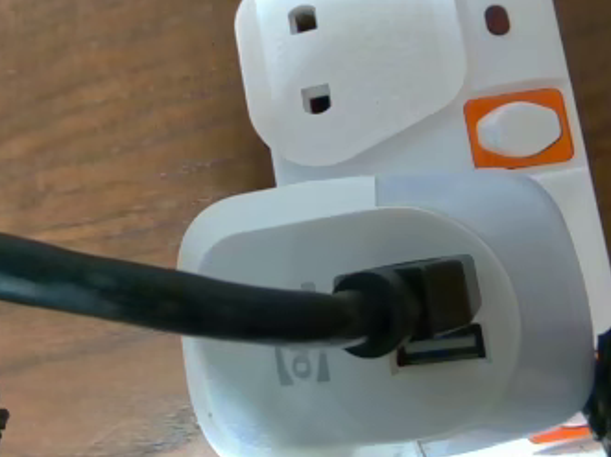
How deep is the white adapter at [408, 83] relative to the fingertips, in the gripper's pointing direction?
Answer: 53 mm.
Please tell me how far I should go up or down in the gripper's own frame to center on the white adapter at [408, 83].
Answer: Up: 39 mm.
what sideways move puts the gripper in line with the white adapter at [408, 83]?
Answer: Right: 30 mm.
